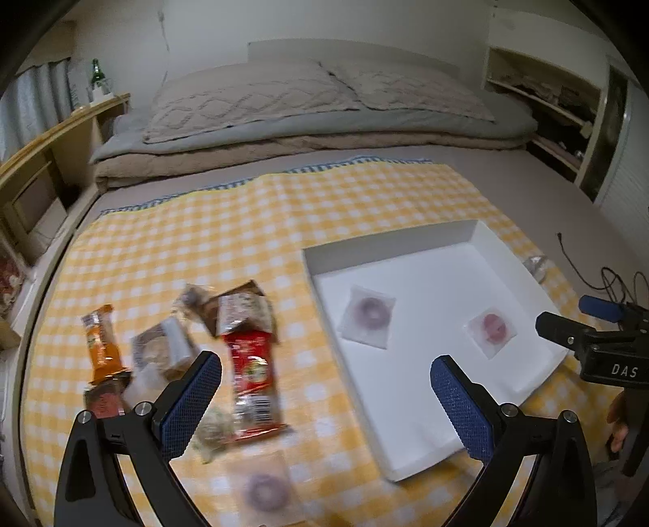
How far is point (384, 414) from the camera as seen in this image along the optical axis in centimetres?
22.2

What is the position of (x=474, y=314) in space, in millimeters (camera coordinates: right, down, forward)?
(197, 39, 299)

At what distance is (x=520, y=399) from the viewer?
0.704 ft

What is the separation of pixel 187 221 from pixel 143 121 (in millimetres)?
560

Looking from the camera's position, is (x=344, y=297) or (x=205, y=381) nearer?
(x=205, y=381)

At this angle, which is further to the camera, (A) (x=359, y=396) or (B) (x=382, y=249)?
(B) (x=382, y=249)

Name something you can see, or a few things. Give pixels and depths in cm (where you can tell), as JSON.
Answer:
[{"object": "clear packet", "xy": [266, 493]}, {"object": "yellow checked cloth", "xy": [252, 227], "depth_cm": 40.6}, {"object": "red packet", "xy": [252, 371], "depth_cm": 23.0}, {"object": "orange bar", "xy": [104, 345]}]

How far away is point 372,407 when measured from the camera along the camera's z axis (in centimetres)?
22.8

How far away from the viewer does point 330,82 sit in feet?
2.257

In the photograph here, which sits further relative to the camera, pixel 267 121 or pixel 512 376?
pixel 267 121

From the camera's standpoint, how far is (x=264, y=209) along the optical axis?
43.2 cm

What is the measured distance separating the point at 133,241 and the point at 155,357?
0.289 m

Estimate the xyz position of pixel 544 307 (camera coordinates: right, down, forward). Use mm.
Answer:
(319, 31, 271)

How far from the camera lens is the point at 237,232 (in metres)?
0.401

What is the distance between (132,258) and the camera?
346 millimetres

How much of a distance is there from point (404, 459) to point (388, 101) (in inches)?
37.25

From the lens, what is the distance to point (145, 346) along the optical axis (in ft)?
0.739

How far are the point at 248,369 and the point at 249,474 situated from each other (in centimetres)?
10.5
